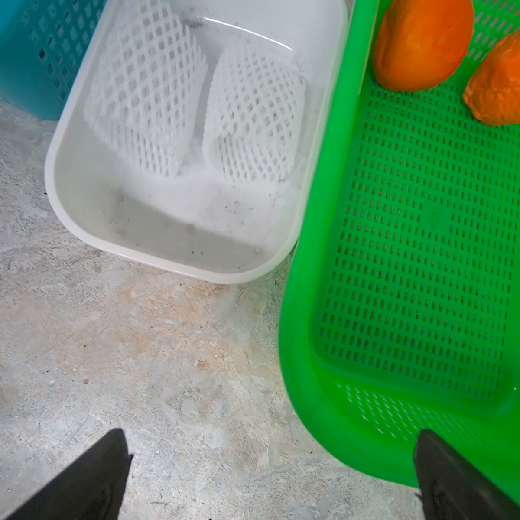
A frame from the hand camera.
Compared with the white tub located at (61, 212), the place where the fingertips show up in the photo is lower.
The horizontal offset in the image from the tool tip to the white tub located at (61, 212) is 13 cm left.
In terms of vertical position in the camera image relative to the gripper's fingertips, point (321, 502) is further down.
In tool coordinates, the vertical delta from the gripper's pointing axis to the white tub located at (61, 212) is 4 cm up.
